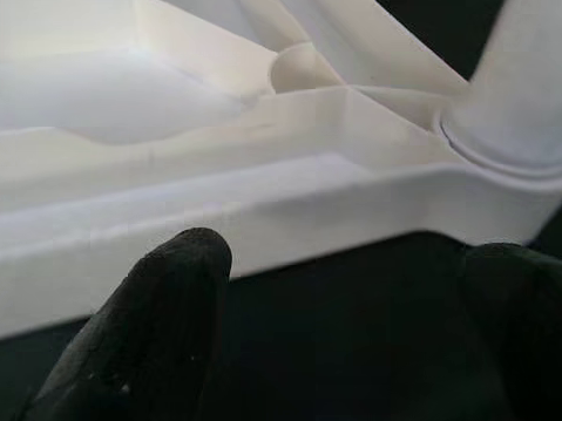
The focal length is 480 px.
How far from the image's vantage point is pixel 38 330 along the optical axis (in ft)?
0.465

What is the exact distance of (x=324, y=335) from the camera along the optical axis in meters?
0.139

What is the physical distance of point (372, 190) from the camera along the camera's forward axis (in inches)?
6.01

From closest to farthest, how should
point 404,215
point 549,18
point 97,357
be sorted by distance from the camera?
point 97,357 < point 549,18 < point 404,215

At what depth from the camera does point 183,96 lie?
8.74 inches

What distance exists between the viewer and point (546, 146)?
14.1 centimetres

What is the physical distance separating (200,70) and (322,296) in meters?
0.131

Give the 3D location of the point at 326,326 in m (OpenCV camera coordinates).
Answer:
(0.014, 0.034, 0.142)

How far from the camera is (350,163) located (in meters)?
0.158

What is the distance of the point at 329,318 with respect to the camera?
0.145 m

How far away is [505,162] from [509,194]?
1.2 centimetres

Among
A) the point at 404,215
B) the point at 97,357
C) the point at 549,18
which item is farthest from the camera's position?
the point at 404,215

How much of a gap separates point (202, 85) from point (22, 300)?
12.7 cm

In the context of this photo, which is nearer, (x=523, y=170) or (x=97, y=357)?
(x=97, y=357)

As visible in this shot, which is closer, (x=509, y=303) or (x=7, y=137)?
(x=509, y=303)

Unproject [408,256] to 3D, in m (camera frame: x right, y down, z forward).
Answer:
(0.045, 0.016, 0.165)

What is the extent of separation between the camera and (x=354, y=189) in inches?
5.91

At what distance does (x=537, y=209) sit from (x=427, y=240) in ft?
0.126

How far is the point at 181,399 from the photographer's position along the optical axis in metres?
0.073

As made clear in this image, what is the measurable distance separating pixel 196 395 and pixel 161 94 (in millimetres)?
171

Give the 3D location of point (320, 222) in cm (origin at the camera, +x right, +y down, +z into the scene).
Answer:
(1.3, 0.4, 15.4)
